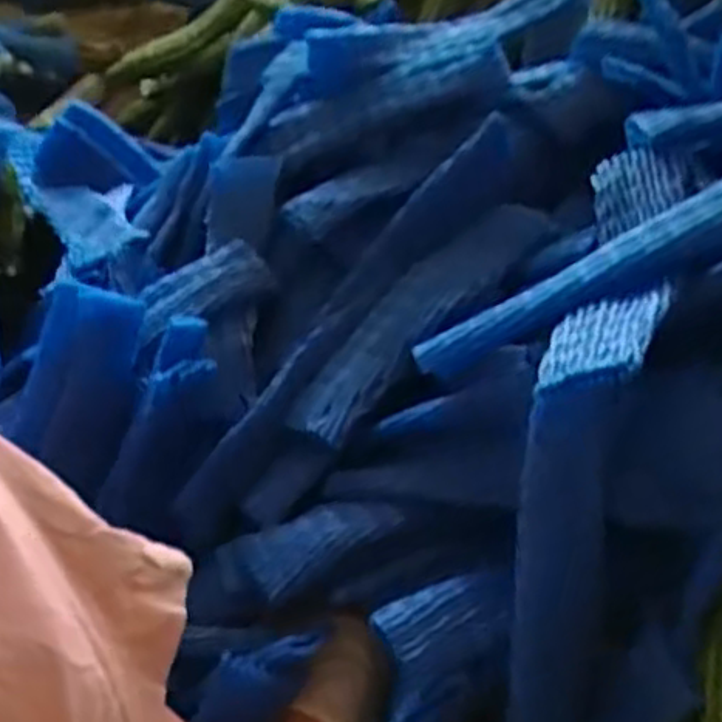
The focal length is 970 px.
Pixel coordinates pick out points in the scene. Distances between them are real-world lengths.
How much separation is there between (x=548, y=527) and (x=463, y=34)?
0.449m

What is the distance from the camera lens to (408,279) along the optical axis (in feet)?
2.300

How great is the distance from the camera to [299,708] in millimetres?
571

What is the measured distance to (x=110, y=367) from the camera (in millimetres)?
665

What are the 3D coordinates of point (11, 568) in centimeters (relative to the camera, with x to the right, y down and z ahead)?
(-14.2, 8.4, 37.4)

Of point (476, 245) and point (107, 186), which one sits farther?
point (107, 186)

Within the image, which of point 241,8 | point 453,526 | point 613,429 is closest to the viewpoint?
point 613,429

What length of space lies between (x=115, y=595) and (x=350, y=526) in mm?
184

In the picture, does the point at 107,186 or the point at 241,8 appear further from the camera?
the point at 241,8

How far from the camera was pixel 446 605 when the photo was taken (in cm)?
54.0

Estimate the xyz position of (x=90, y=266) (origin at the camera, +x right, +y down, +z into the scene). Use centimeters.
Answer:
(-21.9, -7.6, 76.7)

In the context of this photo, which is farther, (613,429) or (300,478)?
(300,478)

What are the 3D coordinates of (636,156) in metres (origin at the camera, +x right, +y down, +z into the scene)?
(0.169, -0.126, 0.639)

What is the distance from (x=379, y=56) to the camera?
79.5cm

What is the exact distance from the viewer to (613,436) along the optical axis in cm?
52.4

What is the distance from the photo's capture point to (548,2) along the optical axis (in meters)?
0.826

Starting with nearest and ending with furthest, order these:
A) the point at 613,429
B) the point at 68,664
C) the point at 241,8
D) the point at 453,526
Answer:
1. the point at 68,664
2. the point at 613,429
3. the point at 453,526
4. the point at 241,8

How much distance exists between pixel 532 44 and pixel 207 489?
497 millimetres

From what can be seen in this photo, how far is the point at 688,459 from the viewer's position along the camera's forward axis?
1.737ft

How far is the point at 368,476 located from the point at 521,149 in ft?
0.897

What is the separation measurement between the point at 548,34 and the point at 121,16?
864mm

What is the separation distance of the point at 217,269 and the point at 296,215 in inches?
2.86

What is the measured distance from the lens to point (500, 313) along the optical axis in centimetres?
56.6
